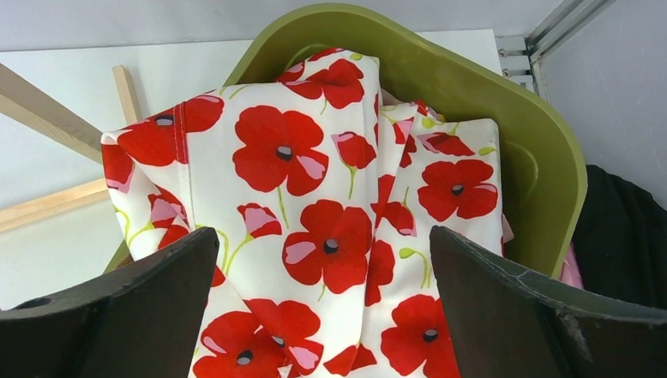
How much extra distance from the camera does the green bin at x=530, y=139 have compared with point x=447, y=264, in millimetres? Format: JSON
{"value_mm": 188}
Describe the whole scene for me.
A white cloth printed with red poppies lies bunched up in and over an olive green container, with a dark gripper finger on either side of it. The container sits on a white surface, with pale wooden bars on the left. Some black fabric lies on the right beside a grey panel.
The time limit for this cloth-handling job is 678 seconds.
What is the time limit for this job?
678 seconds
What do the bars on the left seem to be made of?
They seem to be made of pale wood.
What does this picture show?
It shows two dark gripper fingers around a white, red-flowered cloth that is draped in an olive green container.
